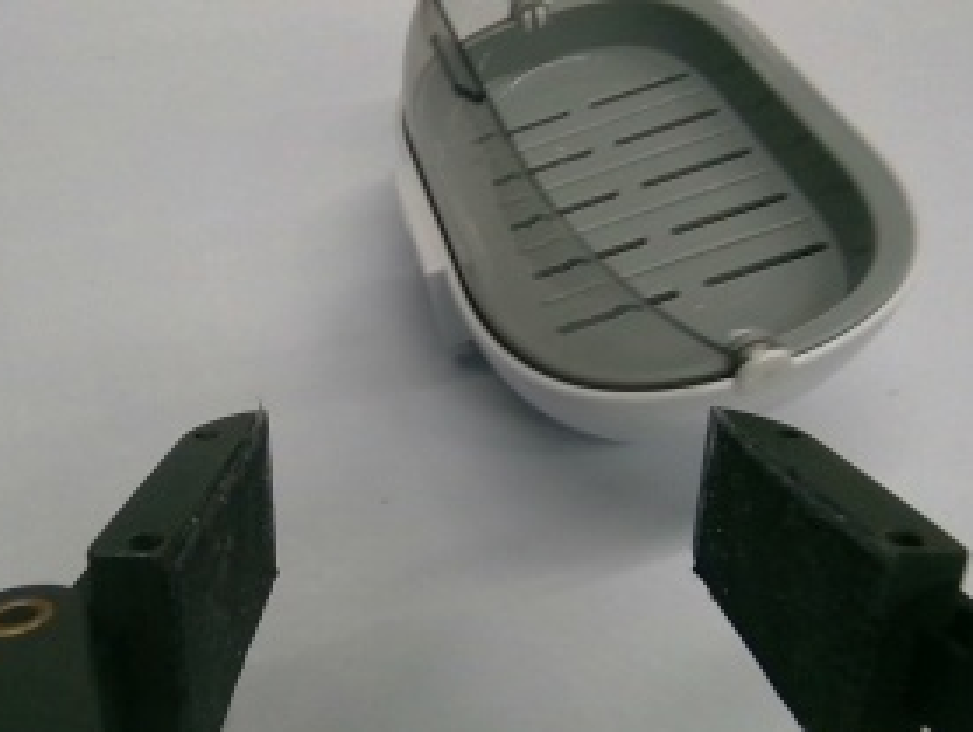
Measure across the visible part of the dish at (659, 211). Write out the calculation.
Actual size ~ 10.0 cm
Edges: (407, 220), (915, 220)
Size in pixels = 915 - 407 = 508 px
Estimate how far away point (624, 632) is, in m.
0.151
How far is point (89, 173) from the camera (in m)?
0.222
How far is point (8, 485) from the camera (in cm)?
16.3
